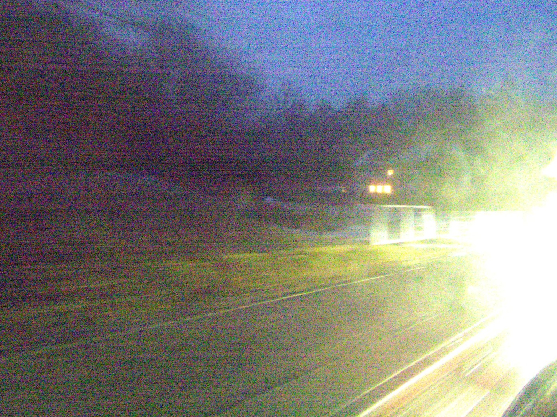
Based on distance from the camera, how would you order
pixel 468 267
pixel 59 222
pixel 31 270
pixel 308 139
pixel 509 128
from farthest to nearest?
pixel 509 128 → pixel 308 139 → pixel 468 267 → pixel 59 222 → pixel 31 270

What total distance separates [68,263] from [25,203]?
3038 mm

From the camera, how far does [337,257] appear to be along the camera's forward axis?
7038 millimetres

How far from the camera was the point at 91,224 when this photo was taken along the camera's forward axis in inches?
277

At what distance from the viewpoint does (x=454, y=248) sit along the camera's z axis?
1016cm

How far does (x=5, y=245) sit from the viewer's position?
4.95 m

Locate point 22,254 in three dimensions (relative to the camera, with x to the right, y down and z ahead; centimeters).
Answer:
(-369, 64, 489)

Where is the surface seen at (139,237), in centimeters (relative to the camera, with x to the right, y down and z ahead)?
(-277, 56, 678)

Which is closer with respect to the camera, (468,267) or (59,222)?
(59,222)

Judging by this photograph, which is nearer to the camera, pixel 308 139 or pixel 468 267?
pixel 468 267

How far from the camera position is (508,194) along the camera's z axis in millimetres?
21060

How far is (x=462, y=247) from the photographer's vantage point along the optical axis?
1034 cm

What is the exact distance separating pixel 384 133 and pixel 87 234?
92.2 ft

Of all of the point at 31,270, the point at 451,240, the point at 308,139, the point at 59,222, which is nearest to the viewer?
the point at 31,270

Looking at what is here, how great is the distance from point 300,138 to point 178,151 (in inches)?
848

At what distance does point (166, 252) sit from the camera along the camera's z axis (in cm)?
609

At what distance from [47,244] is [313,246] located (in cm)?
494

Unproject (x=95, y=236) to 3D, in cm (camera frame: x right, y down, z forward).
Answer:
(-344, 50, 642)

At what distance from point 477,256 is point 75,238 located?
920 cm

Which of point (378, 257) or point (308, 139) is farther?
point (308, 139)

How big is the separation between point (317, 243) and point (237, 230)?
77.8 inches

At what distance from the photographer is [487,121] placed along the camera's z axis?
2936 inches

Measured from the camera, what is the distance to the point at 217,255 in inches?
250
